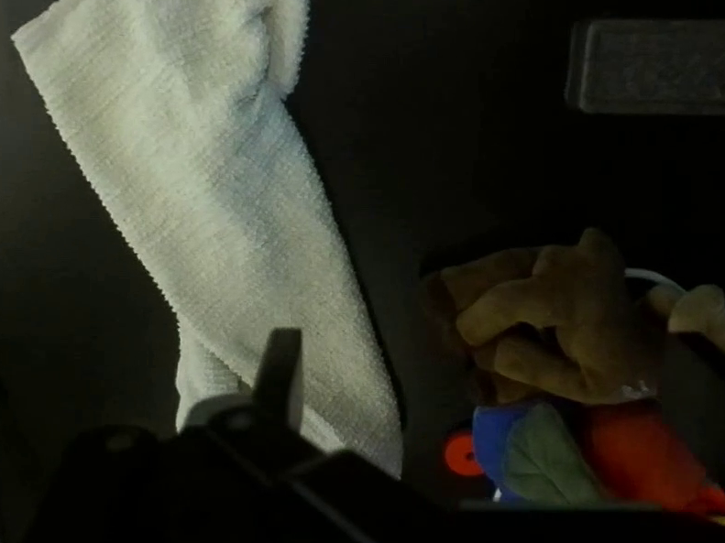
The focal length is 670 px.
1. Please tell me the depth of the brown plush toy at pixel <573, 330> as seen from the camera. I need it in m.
Approximately 0.370 m.
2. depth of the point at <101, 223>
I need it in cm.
Somewhere near 43.2 cm.
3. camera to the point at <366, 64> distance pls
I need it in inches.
The depth is 15.0 in.
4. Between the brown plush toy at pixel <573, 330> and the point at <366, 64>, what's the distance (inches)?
Just about 7.4 in.
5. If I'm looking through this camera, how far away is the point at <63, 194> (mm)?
The point at <63, 194> sits about 425 mm away.
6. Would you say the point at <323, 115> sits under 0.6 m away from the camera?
Yes.
